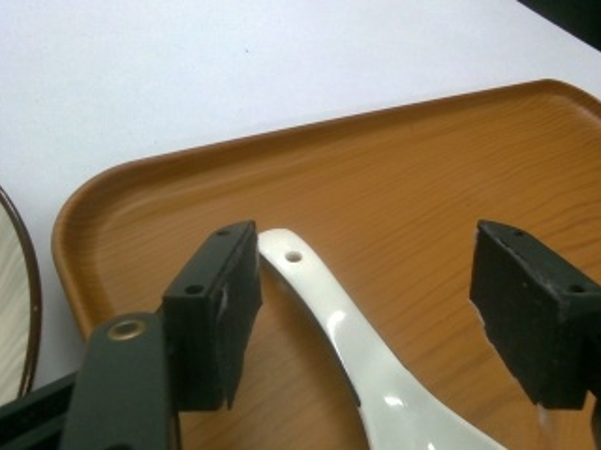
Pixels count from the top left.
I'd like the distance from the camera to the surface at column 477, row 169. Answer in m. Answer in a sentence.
The surface at column 477, row 169 is at a depth of 0.217 meters.
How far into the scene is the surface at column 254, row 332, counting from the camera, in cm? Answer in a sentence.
The surface at column 254, row 332 appears at a camera distance of 12.6 centimeters.
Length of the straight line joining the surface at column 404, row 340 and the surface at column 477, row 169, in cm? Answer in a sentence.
The Euclidean distance from the surface at column 404, row 340 to the surface at column 477, row 169 measures 12.4 centimeters.
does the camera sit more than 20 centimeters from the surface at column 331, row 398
no
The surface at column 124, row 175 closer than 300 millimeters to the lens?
yes
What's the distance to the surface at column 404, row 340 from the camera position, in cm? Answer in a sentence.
The camera sees the surface at column 404, row 340 at a depth of 13.5 centimeters.
